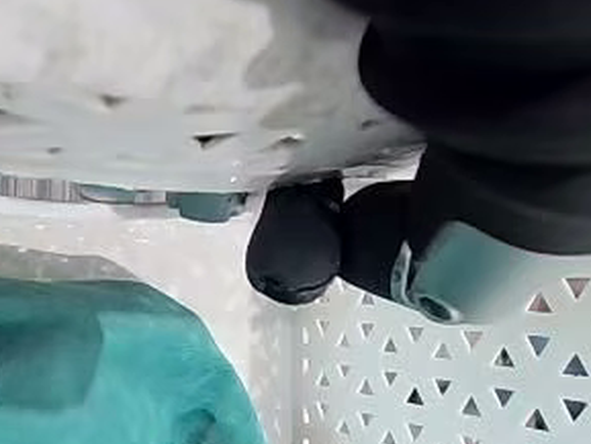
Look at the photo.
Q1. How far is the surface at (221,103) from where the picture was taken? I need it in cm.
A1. 8.3

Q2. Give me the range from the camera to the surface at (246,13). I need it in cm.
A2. 6.8

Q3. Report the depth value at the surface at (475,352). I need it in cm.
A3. 18.0

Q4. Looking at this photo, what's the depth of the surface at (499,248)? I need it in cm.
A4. 9.4

